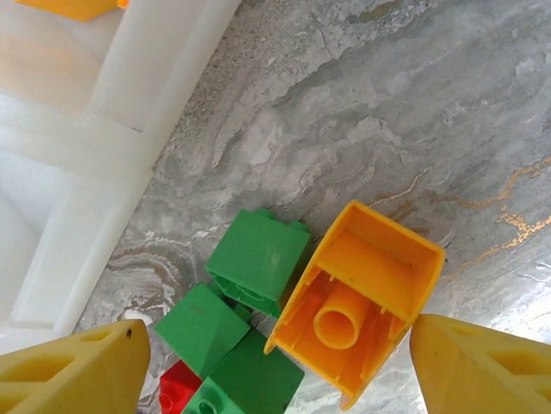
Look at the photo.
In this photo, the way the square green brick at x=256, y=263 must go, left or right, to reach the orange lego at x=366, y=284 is right.
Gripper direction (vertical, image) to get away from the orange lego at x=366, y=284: down.
